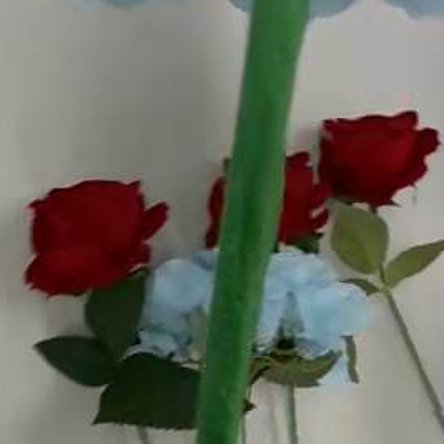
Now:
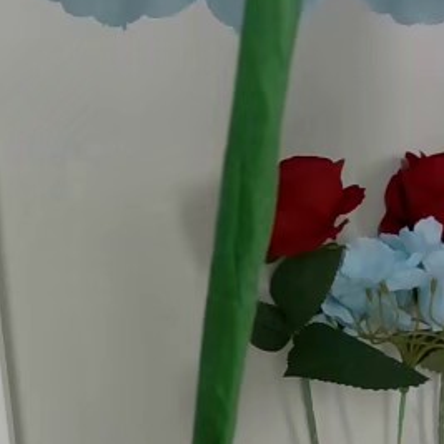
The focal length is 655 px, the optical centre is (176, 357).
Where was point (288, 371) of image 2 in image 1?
[99, 416]
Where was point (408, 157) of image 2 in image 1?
[225, 163]
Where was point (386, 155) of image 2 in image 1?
[205, 162]
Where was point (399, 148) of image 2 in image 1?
[216, 154]
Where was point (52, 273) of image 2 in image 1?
out of view
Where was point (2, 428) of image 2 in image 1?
out of view
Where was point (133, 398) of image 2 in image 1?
out of view
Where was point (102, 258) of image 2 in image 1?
out of view
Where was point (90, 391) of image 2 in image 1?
out of view
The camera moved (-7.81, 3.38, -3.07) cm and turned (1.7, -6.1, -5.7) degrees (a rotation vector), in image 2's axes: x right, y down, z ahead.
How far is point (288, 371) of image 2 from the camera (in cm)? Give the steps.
Same point in image 1: (99, 416)
Lens distortion: small
With the camera's turn undone = (99, 416) rotated by (-1.7, 6.1, 5.7) degrees = (162, 431)
Parallax in x = 162 - 288 = -126 px
Pixels from centre = 162 - 176 = -14 px
Depth = (focal length × move right - pixels from centre × move ahead) / parallax = (655 × (-7.81) - (-14) × (-3.07)) / (-126) = (-5115.55 - 42.98) / (-126) = -5158.53 / (-126) = 40.9 cm
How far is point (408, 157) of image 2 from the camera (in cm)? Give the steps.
Same point in image 1: (225, 163)
Lens distortion: small
With the camera's turn undone = (225, 163) rotated by (-1.7, 6.1, 5.7) degrees = (313, 190)
Parallax in x = 313 - 408 = -95 px
Pixels from centre = 313 - 176 = 137 px
Depth = (focal length × move right - pixels from centre × move ahead) / parallax = (655 × (-7.81) - 137 × (-3.07)) / (-95) = (-5115.55 - (-420.59)) / (-95) = -4694.96 / (-95) = 49.4 cm
